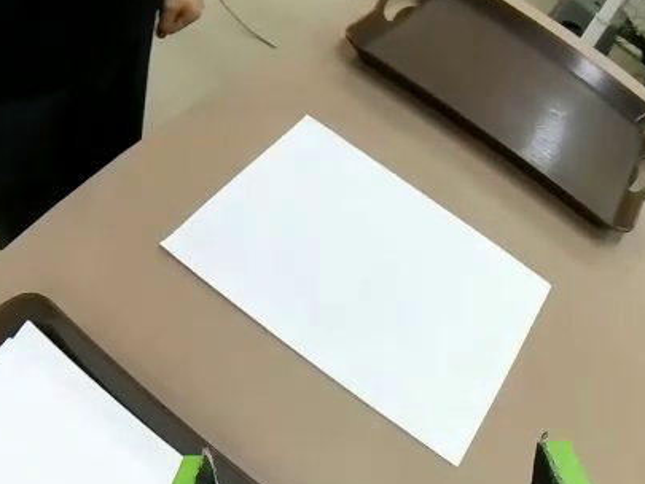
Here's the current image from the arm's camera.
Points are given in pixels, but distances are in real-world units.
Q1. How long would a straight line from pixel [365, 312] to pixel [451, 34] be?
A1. 43.4cm

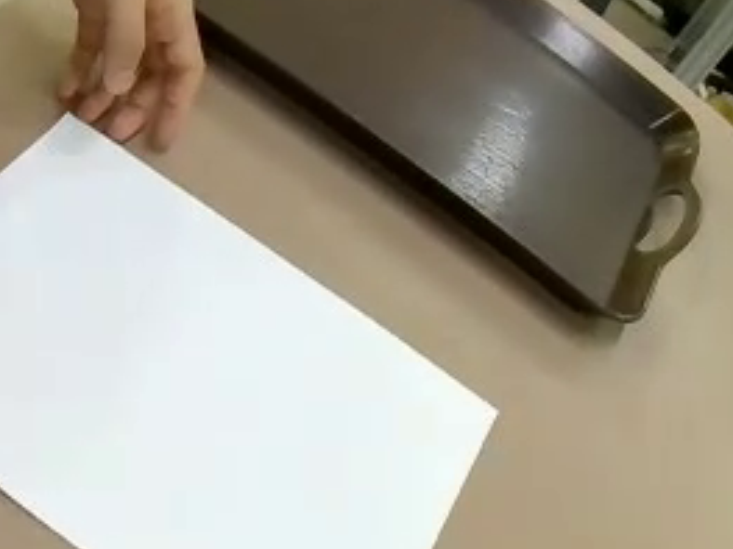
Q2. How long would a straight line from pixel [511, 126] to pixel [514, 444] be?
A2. 26.5cm

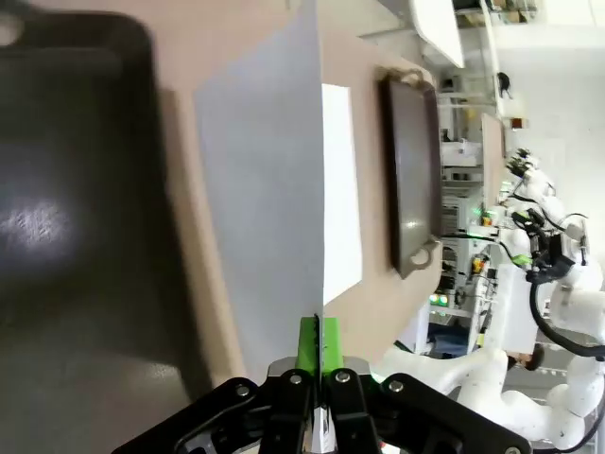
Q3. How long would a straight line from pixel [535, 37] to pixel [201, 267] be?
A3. 433.3cm

